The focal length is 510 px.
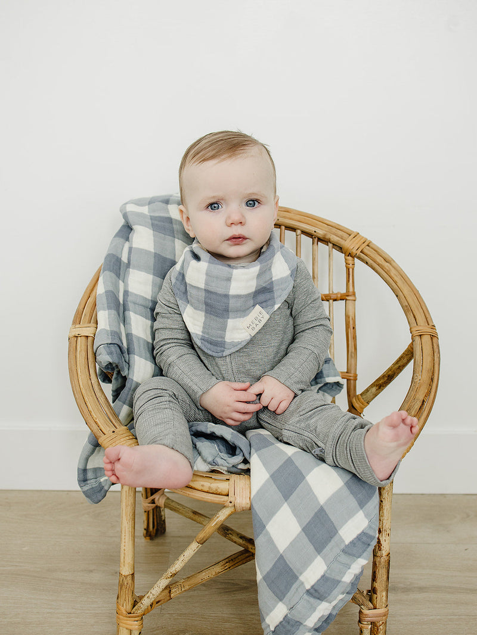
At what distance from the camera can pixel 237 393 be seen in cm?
90

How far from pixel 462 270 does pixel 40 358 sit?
45.0 inches

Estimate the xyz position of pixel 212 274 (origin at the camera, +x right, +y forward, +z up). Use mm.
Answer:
(-49, 964, 80)

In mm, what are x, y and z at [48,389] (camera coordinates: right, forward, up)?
(-517, 1396, -196)

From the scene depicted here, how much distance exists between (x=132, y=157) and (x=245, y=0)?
0.46 meters

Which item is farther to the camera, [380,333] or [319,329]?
[380,333]

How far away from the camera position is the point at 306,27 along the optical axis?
122 cm

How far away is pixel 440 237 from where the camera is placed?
132cm

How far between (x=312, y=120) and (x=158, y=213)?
1.51 feet

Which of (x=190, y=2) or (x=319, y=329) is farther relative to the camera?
(x=190, y=2)

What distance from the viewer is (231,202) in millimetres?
935

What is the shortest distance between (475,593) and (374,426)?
60 centimetres

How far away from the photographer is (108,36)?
123cm

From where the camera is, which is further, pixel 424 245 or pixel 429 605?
pixel 424 245

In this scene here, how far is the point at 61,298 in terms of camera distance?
4.43ft

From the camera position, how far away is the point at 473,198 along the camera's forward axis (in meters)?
1.30

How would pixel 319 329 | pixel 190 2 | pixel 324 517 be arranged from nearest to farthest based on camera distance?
pixel 324 517 → pixel 319 329 → pixel 190 2

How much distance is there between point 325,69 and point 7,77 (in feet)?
2.53

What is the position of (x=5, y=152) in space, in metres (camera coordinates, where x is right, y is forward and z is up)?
(-0.58, 1.27, 0.41)

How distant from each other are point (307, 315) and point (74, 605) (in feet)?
2.43

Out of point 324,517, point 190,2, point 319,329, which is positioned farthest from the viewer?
point 190,2

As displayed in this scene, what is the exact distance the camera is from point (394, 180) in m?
1.29

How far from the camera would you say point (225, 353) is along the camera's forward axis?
98 centimetres
